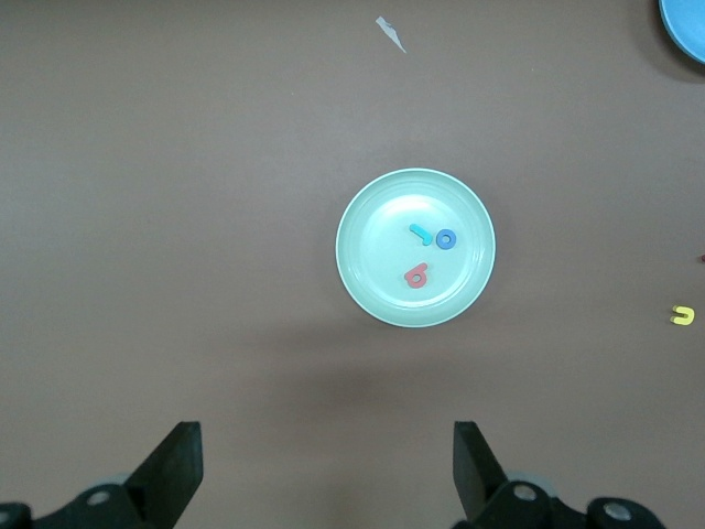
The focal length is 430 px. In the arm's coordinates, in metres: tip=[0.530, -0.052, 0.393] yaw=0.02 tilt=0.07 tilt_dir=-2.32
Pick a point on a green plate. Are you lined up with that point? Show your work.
Green plate: at (414, 243)
Going straight down, the gripper lands at: (361, 277)
Gap right in the image ≈ 0.067 m
Gap up in the image ≈ 0.042 m
Image right, in the arm's axes = (cos(yaw), sin(yaw)) = (cos(0.02), sin(0.02)) = (1.000, 0.020)
Image up, in the arm's axes = (-sin(yaw), cos(yaw)) = (-0.020, 1.000)
Move = gap right · image right + gap up · image up = 0.067 · (1.000, 0.020) + 0.042 · (-0.020, 1.000) = (0.066, 0.043) m
Goal = tip + move = (0.530, -0.052) + (0.066, 0.043) = (0.596, -0.009) m
Length of the move = √(0.066² + 0.043²) = 0.079 m
Lined up (within 0.02 m)? 0.079 ≥ 0.02, so no
